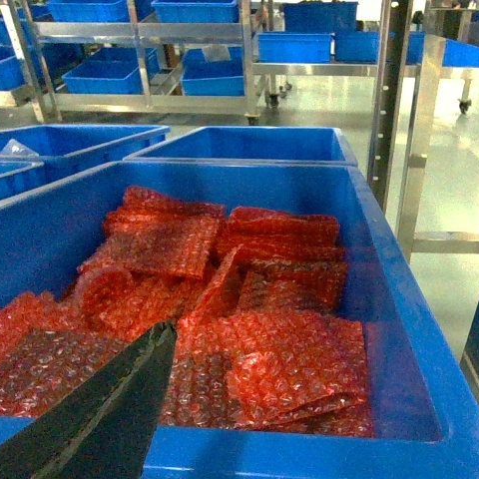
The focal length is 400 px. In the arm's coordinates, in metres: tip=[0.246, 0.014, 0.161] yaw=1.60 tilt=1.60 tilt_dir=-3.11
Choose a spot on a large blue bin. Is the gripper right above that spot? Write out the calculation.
Large blue bin: pixel (391, 299)
Going straight down, the gripper lands at: (324, 452)
Gap right in the image ≈ 0.040 m
Gap up in the image ≈ 0.097 m
Image right, in the arm's axes = (cos(yaw), sin(yaw)) = (cos(1.60), sin(1.60)) = (-0.029, 1.000)
Image up, in the arm's axes = (-sin(yaw), cos(yaw)) = (-1.000, -0.029)
Move = gap right × image right + gap up × image up = 0.040 × (-0.029, 1.000) + 0.097 × (-1.000, -0.029) = (-0.098, 0.037) m
Target = tip + move = (0.246, 0.014) + (-0.098, 0.037) = (0.148, 0.051) m
Length of the move = √((-0.098)² + 0.037²) = 0.105 m
Lined up (within 0.02 m)? 0.105 ≥ 0.02, so no
